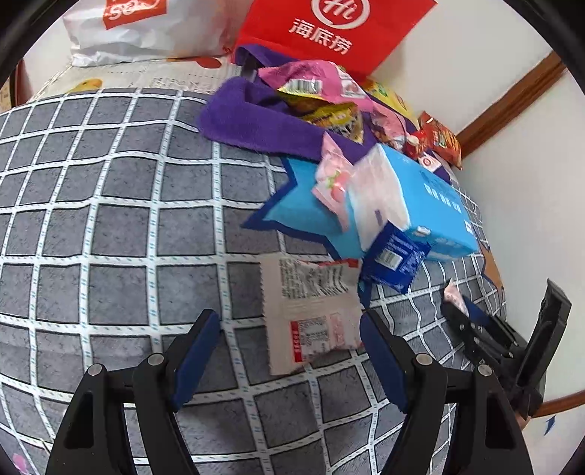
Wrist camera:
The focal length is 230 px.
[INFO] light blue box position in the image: (425, 202)
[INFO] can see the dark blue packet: Yes.
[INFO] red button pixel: Not found.
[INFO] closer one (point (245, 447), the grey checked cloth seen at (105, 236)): Point (245, 447).
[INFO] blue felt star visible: Yes.
